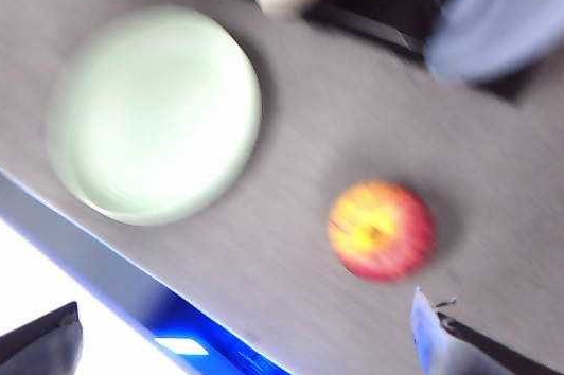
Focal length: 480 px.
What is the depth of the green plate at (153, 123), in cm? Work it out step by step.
Real span ≈ 20.1 cm
Edges: (85, 201), (226, 32)
Span in the image = √((226 − 85)² + (201 − 32)²) = 220 px
Distance from the camera = focal length × real span ÷ span in the image = 480 × 20.1 ÷ 220 = 43.9 cm
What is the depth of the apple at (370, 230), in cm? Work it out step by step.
Real span ≈ 7.1 cm
Edges: (328, 230), (434, 230)
Span in the image = 434 − 328 = 106 px
Distance from the camera = focal length × real span ÷ span in the image = 480 × 7.1 ÷ 106 = 32.2 cm
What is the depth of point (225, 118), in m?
0.429
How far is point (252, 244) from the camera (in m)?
0.409
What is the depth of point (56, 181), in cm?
47.9
